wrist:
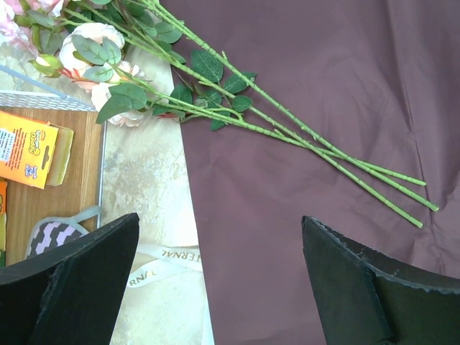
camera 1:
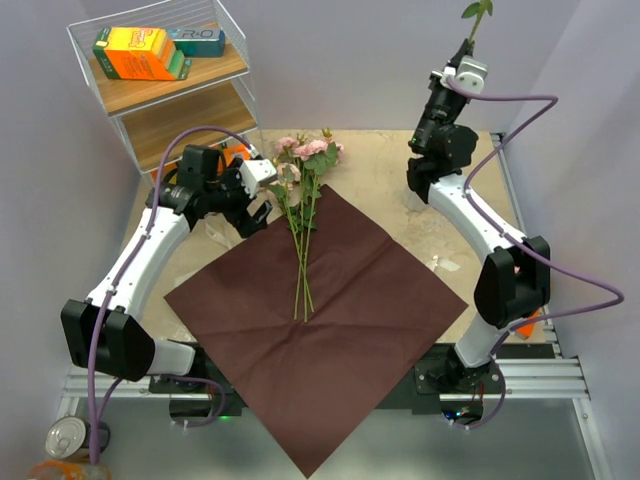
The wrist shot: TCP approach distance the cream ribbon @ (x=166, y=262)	0.07 metres
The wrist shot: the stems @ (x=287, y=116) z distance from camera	0.34 metres
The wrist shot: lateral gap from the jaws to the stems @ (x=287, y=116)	0.07 metres to the right
